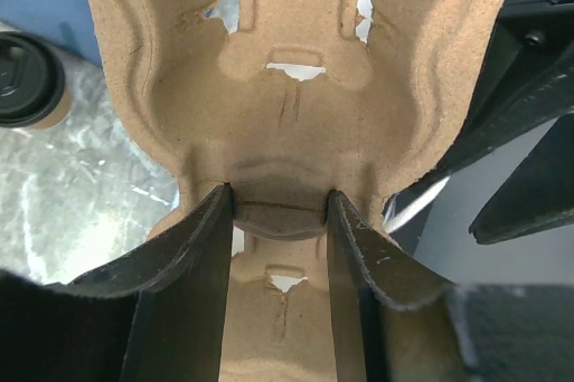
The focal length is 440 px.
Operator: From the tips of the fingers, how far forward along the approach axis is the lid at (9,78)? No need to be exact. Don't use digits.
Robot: Two hundred five millimetres.
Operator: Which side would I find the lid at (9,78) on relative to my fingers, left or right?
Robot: Left.
